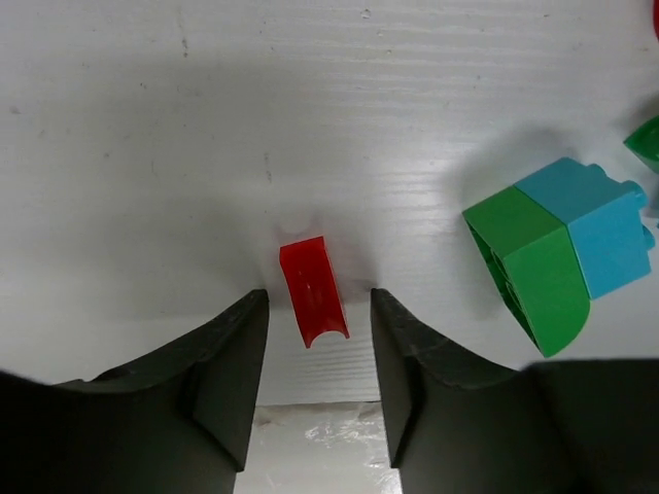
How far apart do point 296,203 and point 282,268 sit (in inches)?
0.89

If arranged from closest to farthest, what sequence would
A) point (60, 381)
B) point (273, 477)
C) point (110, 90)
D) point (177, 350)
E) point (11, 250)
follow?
1. point (177, 350)
2. point (110, 90)
3. point (11, 250)
4. point (60, 381)
5. point (273, 477)

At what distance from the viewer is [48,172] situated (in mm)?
123

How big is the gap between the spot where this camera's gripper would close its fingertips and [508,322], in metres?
0.081

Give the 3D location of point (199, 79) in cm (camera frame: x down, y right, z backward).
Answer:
(-4.9, -3.8, -11.3)

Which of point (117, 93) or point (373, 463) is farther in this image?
point (373, 463)

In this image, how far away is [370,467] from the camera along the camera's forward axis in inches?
7.93

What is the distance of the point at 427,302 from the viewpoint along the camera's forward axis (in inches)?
6.20

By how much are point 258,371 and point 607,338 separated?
0.493ft

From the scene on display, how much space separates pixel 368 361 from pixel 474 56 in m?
0.120

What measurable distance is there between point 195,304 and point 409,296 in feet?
0.266

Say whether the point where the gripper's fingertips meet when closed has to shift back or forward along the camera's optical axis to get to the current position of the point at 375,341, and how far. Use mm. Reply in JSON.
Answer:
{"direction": "back", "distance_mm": 24}

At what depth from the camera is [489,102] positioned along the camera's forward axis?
0.399 feet

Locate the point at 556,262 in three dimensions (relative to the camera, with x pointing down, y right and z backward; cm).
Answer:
(0.3, 6.4, -11.4)

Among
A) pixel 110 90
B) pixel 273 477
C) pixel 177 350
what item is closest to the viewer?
pixel 177 350

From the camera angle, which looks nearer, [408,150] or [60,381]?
[408,150]

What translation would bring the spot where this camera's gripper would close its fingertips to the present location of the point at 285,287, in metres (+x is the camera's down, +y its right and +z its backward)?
(-0.003, -0.011, 0.000)

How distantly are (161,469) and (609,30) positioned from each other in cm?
15.3

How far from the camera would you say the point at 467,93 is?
4.72 inches

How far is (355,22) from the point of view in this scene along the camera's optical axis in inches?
4.29

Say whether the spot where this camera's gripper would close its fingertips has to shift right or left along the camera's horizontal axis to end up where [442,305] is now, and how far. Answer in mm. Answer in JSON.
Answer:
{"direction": "right", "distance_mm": 49}

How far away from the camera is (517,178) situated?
5.30 inches

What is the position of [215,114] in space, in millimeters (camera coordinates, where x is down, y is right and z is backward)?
(-41, -34, -118)

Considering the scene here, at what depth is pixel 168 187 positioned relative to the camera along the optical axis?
0.128m

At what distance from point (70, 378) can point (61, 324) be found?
0.028 meters

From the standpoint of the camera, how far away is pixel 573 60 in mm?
117

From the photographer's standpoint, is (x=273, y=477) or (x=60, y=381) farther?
(x=273, y=477)
